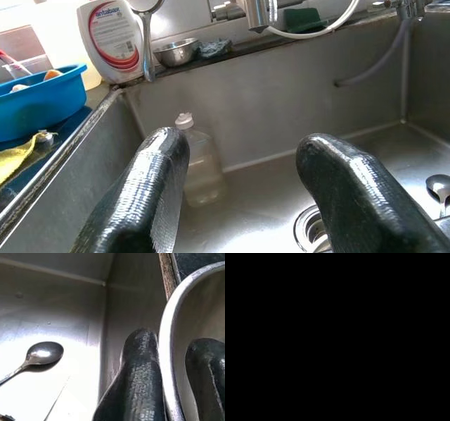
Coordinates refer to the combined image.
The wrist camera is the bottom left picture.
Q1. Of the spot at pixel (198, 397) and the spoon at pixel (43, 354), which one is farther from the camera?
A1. It would be the spoon at pixel (43, 354).

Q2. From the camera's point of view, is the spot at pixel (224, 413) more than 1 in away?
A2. Yes

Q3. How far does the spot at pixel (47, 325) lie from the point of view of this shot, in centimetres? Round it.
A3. Depth: 45 cm.

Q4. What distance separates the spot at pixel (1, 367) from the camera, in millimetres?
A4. The depth is 390 mm.

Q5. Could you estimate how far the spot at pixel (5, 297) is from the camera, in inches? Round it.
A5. Its depth is about 19 in.

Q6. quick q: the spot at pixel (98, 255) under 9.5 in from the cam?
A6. No

